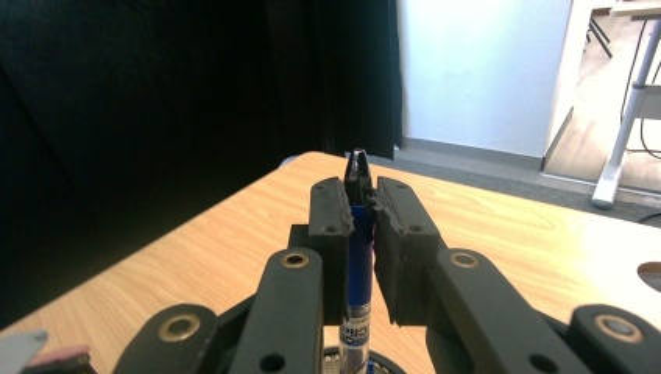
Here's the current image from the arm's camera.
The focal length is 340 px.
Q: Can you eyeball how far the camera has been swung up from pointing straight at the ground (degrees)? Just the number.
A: 62
